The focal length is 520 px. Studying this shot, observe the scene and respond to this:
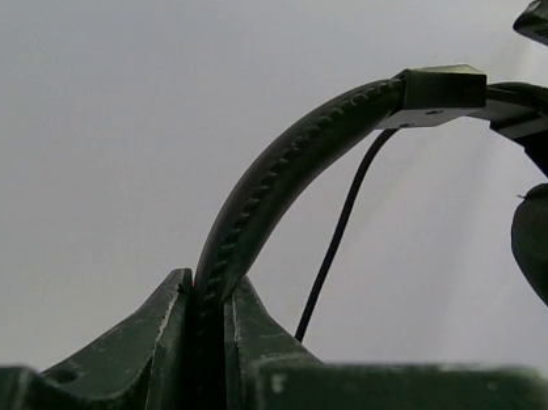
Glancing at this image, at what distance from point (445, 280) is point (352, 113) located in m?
0.734

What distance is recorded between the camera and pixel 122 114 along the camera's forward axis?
1.820ft

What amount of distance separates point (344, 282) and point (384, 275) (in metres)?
0.073

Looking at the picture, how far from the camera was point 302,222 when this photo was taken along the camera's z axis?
2.584 feet

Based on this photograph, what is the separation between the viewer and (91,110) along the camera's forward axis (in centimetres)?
53.5

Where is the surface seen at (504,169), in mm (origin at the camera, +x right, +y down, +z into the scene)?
(351, -53, 821)

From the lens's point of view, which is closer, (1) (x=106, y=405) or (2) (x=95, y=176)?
(1) (x=106, y=405)

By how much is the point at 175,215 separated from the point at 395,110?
1.769 feet

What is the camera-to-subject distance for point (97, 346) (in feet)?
0.294

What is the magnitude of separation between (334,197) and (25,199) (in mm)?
445

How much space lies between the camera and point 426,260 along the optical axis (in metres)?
0.842

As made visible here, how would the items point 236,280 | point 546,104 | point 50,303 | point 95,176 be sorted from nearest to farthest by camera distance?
point 236,280 < point 546,104 < point 95,176 < point 50,303

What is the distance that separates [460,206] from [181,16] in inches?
20.98

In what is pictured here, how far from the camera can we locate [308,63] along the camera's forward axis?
65.0 centimetres

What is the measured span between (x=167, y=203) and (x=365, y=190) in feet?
1.167

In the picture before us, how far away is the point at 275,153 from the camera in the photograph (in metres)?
0.129

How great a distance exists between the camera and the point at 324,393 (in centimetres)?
3.4

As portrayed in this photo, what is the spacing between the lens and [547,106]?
0.152m

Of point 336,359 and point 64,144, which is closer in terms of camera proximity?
point 64,144

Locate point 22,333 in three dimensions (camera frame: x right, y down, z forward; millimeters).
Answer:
(-317, 162, 618)

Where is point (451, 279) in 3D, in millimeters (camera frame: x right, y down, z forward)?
(270, 115, 806)

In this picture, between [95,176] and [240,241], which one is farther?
[95,176]

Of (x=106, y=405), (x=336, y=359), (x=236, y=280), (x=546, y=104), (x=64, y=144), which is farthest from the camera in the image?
(x=336, y=359)
